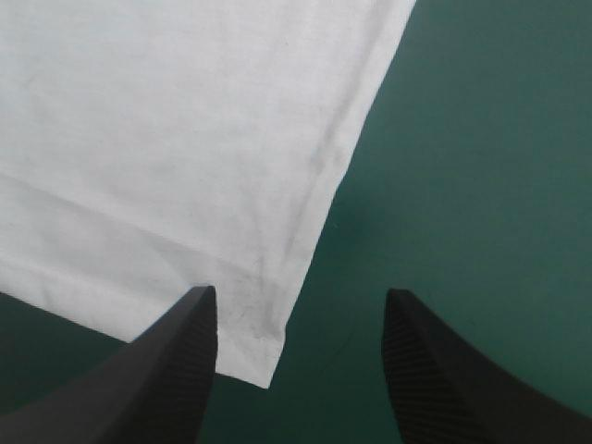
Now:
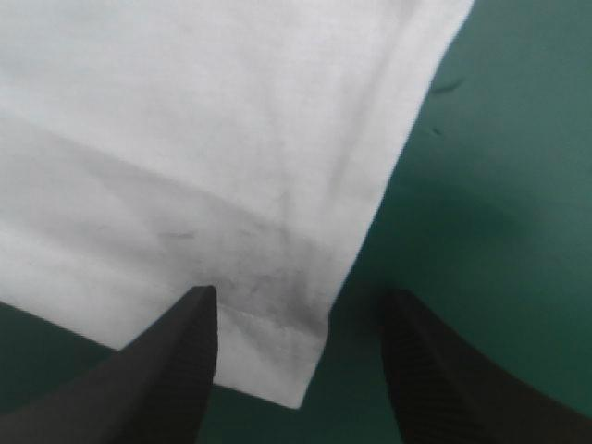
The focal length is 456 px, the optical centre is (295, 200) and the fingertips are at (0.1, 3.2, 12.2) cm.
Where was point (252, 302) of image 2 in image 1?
[241, 322]
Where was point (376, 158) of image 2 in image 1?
[308, 238]
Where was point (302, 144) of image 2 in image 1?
[271, 231]
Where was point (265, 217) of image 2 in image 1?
[250, 271]
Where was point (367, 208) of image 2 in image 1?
[304, 264]
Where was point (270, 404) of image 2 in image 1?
[251, 386]
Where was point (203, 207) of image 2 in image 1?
[216, 267]
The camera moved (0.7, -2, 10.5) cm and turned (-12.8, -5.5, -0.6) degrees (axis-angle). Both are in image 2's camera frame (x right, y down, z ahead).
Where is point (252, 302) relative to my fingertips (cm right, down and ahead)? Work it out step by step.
In image 1: (241, 322)
Lens distortion: small
With the camera's turn undone = (241, 322) rotated by (12.8, 5.5, 0.6) degrees = (286, 217)
Shift in y = 217 - 302 = -85 px
Pixels from centre = 217 - 200 = 17 px
Depth = (focal length * move down - pixels from centre * move ahead) / shift = (456 * (-2) - 17 * 10.5) / (-85) = (-912 - 178.5) / (-85) = -1090.5 / (-85) = 12.8 cm
Right of the camera = (x - centre x) * depth / focal length = (252 - 295) * 12.8 / 456 = -1.2 cm
Down from the camera = (y - centre y) * depth / focal length = (302 - 200) * 12.8 / 456 = 2.9 cm
From the fingertips = (right, down, depth) - fingertips = (-1.2, 2.9, 12.8) - (0.1, 3.2, 12.2) = (-1.3, -0.3, 0.6) cm
Between the fingers? maybe
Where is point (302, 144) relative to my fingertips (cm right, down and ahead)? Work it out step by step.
In image 1: (271, 231)
Lens distortion: small, but there's too little parallax to triangulate reliably
Depth by eye: about 10.9 cm
Right of the camera = (x - centre x) * depth / focal length = (302 - 295) * 10.9 / 456 = 0.2 cm
Down from the camera = (y - centre y) * depth / focal length = (144 - 200) * 10.9 / 456 = -1.3 cm
From the fingertips = (right, down, depth) - fingertips = (0.2, -1.3, 10.9) - (0.1, 3.2, 12.2) = (0.1, -4.5, -1.3) cm
Between the fingers? no
